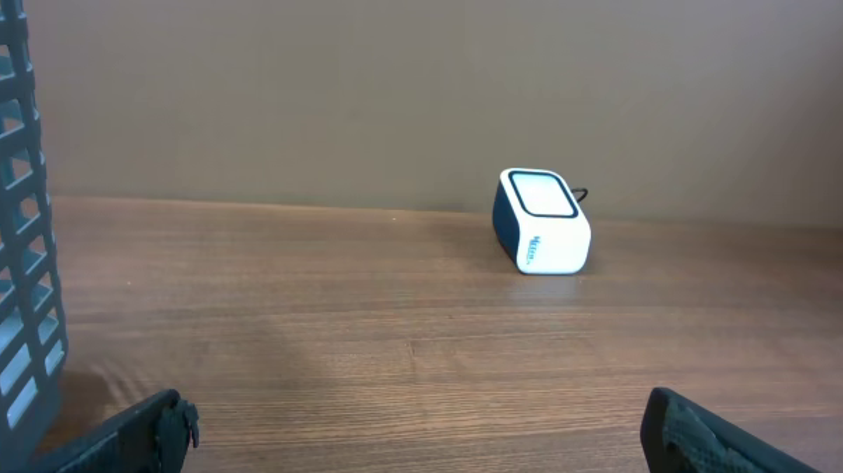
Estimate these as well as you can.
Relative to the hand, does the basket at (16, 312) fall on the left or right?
left
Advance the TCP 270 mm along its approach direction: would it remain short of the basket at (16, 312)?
nope
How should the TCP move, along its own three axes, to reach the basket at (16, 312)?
195 mm left, 50 mm down, 112 mm forward
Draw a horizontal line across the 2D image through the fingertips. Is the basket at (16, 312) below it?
nope
